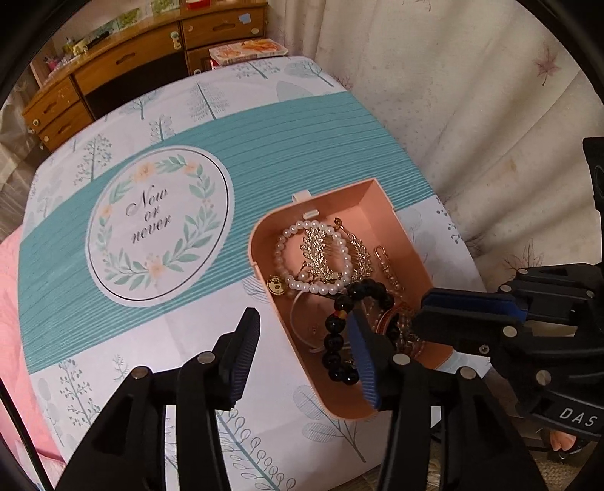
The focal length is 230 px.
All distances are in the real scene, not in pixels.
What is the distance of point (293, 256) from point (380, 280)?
89mm

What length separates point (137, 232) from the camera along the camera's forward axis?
0.210 m

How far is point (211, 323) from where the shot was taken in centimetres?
19.2

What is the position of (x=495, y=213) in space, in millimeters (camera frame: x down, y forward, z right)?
(-60, 237, 274)

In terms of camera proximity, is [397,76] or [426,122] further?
[426,122]

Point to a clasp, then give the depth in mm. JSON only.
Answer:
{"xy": [385, 264], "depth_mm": 223}

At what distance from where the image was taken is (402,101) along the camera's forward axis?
1.129ft

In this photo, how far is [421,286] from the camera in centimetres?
19.0

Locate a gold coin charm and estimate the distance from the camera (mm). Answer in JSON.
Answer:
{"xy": [277, 287], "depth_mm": 198}

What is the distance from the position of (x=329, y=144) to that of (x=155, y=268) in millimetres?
252

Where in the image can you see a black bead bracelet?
(336, 340)

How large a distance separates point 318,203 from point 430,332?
0.140 meters

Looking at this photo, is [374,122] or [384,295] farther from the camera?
[374,122]

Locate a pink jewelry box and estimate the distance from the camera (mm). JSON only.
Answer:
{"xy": [381, 215], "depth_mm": 212}

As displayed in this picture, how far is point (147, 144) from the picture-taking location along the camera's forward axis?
25.0 centimetres

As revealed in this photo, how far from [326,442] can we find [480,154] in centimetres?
40.3

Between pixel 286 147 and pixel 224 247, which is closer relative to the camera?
pixel 224 247

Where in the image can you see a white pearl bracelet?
[339, 260]

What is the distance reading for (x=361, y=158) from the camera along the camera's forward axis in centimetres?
27.2

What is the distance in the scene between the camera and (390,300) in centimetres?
19.8

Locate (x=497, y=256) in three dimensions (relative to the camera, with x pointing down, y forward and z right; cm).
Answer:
(0.0, 25.8, 29.8)

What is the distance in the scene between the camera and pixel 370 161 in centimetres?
27.3
